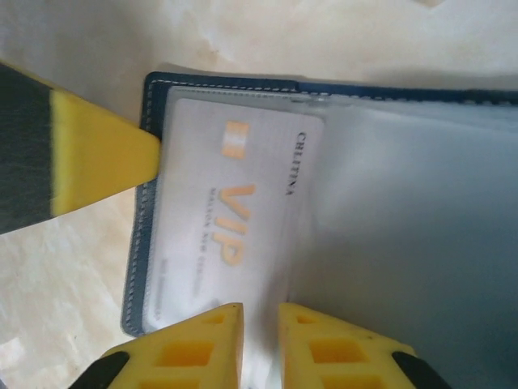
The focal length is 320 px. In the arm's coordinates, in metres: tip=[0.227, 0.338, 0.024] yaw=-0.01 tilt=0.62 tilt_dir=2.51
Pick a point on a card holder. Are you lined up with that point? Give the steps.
Card holder: at (219, 85)
Spot straight below the gripper: (275, 306)
Error right in the image ~ -0.023 m
Error up in the image ~ 0.072 m
Image right, in the arm's axes = (cos(yaw), sin(yaw)) = (cos(-0.01), sin(-0.01)) = (1.000, -0.010)
Image up, in the arm's axes = (-sin(yaw), cos(yaw)) = (0.010, 1.000)
Move = error right * image right + error up * image up = -0.023 * (1.000, -0.010) + 0.072 * (0.010, 1.000) = (-0.022, 0.072) m
Goal = tip + move = (0.227, 0.338) + (-0.022, 0.072) = (0.205, 0.410) m
Distance to move = sqrt((-0.022)**2 + 0.072**2) = 0.075 m
Lined up (within 0.02 m)? 0.075 >= 0.02, so no
